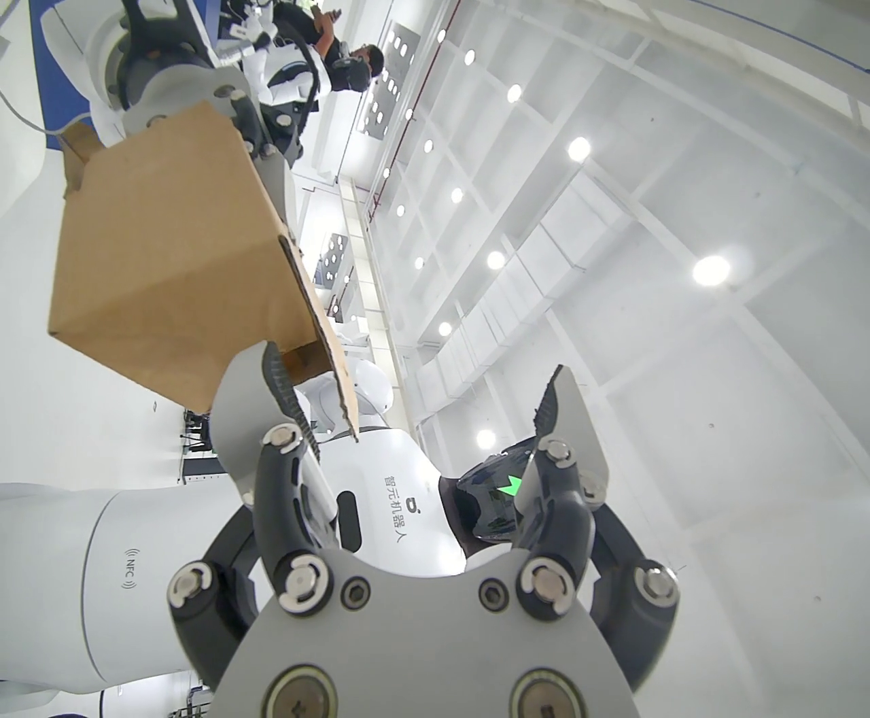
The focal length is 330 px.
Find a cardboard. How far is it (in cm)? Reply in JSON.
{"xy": [179, 265], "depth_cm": 11.3}
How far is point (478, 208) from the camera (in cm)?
499.1
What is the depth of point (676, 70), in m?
2.93
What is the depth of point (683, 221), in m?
2.98
